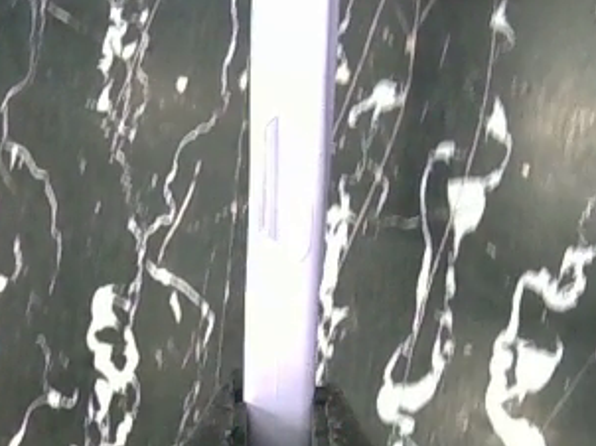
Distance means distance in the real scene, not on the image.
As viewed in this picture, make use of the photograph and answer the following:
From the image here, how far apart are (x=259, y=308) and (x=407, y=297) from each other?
167 mm

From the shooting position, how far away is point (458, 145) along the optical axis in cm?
27.4

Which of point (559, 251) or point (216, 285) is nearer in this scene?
point (559, 251)

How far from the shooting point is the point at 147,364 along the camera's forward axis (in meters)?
0.32

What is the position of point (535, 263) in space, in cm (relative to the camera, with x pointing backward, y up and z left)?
(-26.5, -1.4, -8.1)

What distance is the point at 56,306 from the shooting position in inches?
13.27

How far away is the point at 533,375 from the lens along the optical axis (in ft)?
0.87

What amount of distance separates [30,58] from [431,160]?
7.05 inches

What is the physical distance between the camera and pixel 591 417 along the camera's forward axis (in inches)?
10.22

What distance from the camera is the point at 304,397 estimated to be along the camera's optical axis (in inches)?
4.88

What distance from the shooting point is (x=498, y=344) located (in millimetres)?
270

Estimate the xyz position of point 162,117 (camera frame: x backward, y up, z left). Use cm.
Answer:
(-31.6, 4.2, 5.4)

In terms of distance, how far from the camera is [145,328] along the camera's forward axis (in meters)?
0.32

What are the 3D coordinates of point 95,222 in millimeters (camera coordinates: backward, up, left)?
(-328, 0, 86)

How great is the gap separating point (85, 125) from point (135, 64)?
0.111ft

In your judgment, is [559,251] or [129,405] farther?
[129,405]

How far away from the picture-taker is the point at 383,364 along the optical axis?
28.5 centimetres

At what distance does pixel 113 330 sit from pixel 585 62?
0.21m

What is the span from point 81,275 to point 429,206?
152mm

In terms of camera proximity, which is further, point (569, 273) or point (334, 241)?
point (334, 241)

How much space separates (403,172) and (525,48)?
0.06 m

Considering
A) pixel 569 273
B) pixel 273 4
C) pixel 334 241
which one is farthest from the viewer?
pixel 334 241

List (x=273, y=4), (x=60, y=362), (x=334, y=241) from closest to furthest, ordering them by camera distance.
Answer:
(x=273, y=4) → (x=334, y=241) → (x=60, y=362)
